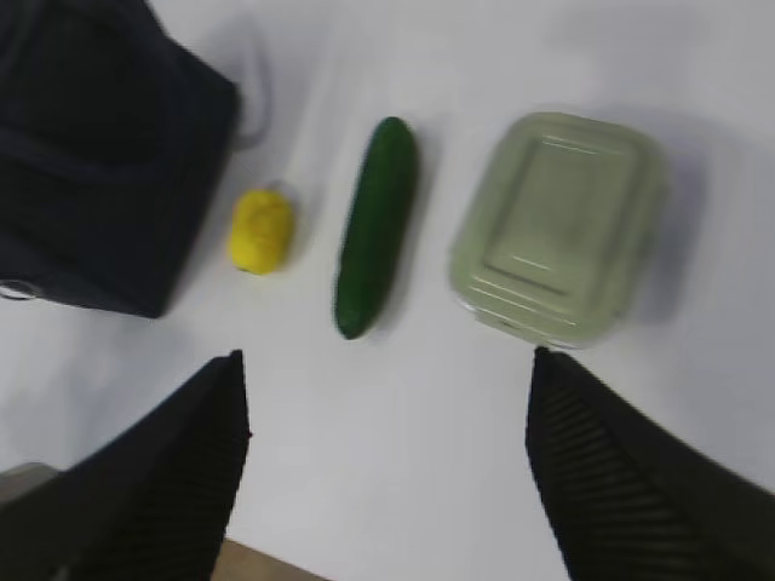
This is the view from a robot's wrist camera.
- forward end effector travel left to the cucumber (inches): 11.6
